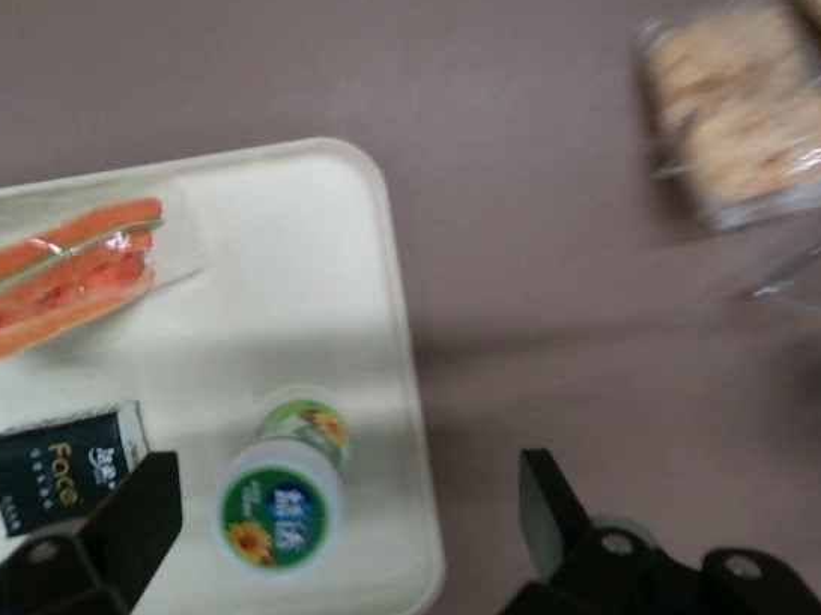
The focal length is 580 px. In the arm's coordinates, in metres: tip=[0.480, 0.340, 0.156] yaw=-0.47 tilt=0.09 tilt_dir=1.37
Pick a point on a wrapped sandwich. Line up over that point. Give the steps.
Wrapped sandwich: pixel (47, 272)
Where the gripper would land: (383, 339)
Offset right in the image ≈ -0.142 m
Offset up in the image ≈ 0.044 m
Image right, in the arm's axes = (cos(yaw), sin(yaw)) = (cos(-0.47), sin(-0.47)) = (0.892, -0.453)
Image up, in the arm's axes = (-sin(yaw), cos(yaw)) = (0.453, 0.892)
Move = offset right * image right + offset up * image up = -0.142 * (0.892, -0.453) + 0.044 * (0.453, 0.892) = (-0.107, 0.104) m
Target = tip + move = (0.480, 0.340) + (-0.107, 0.104) = (0.373, 0.444) m
Length of the move = sqrt((-0.107)^2 + 0.104^2) = 0.149 m
Lined up already (within 0.02 m)? 0.149 >= 0.02, so no
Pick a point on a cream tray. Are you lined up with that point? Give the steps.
Cream tray: pixel (296, 241)
Where the gripper would land: (383, 339)
Offset right in the image ≈ -0.046 m
Offset up in the image ≈ 0.054 m
Image right, in the arm's axes = (cos(yaw), sin(yaw)) = (cos(-0.47), sin(-0.47)) = (0.892, -0.453)
Image up, in the arm's axes = (-sin(yaw), cos(yaw)) = (0.453, 0.892)
Move = offset right * image right + offset up * image up = -0.046 * (0.892, -0.453) + 0.054 * (0.453, 0.892) = (-0.017, 0.069) m
Target = tip + move = (0.480, 0.340) + (-0.017, 0.069) = (0.463, 0.409) m
Length of the move = sqrt((-0.017)^2 + 0.069^2) = 0.071 m
Lined up (within 0.02 m)? 0.071 >= 0.02, so no
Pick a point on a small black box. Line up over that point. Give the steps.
Small black box: pixel (62, 463)
Where the gripper would land: (383, 339)
Offset right in the image ≈ -0.166 m
Offset up in the image ≈ -0.057 m
Image right, in the arm's axes = (cos(yaw), sin(yaw)) = (cos(-0.47), sin(-0.47)) = (0.892, -0.453)
Image up, in the arm's axes = (-sin(yaw), cos(yaw)) = (0.453, 0.892)
Move = offset right * image right + offset up * image up = -0.166 * (0.892, -0.453) + (-0.057) * (0.453, 0.892) = (-0.174, 0.024) m
Target = tip + move = (0.480, 0.340) + (-0.174, 0.024) = (0.306, 0.364) m
Length of the move = sqrt((-0.174)^2 + 0.024^2) = 0.176 m
Lined up already (within 0.02 m)? 0.176 >= 0.02, so no
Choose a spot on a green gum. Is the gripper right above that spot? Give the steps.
Green gum: pixel (281, 504)
Where the gripper would land: (383, 339)
Offset right in the image ≈ -0.039 m
Offset up in the image ≈ -0.053 m
Image right, in the arm's axes = (cos(yaw), sin(yaw)) = (cos(-0.47), sin(-0.47)) = (0.892, -0.453)
Image up, in the arm's axes = (-sin(yaw), cos(yaw)) = (0.453, 0.892)
Move = offset right * image right + offset up * image up = -0.039 * (0.892, -0.453) + (-0.053) * (0.453, 0.892) = (-0.059, -0.030) m
Target = tip + move = (0.480, 0.340) + (-0.059, -0.030) = (0.421, 0.310) m
Length of the move = sqrt((-0.059)^2 + (-0.030)^2) = 0.066 m
Lined up (within 0.02 m)? 0.066 >= 0.02, so no
